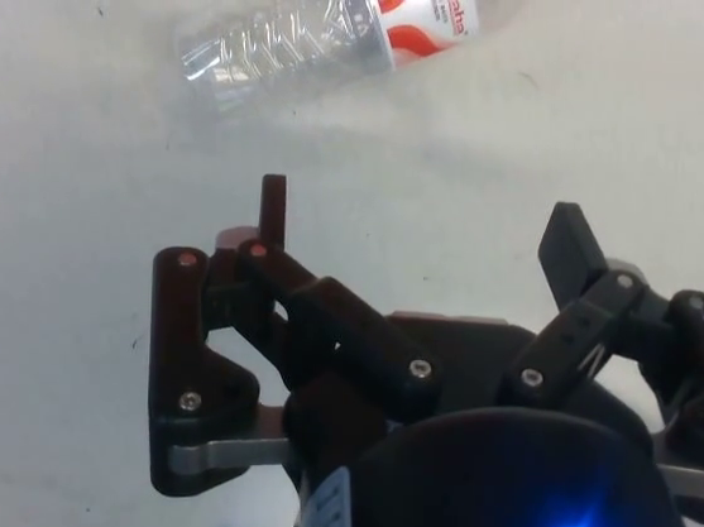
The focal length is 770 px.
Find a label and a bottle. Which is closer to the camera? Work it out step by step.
Label: pixel (421, 28), depth ~ 39.4 cm
Bottle: pixel (290, 49), depth ~ 45.9 cm
Compare the depths: 39.4 < 45.9
Closer: label
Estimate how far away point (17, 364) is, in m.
0.594
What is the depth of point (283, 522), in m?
0.724
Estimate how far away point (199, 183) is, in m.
0.509
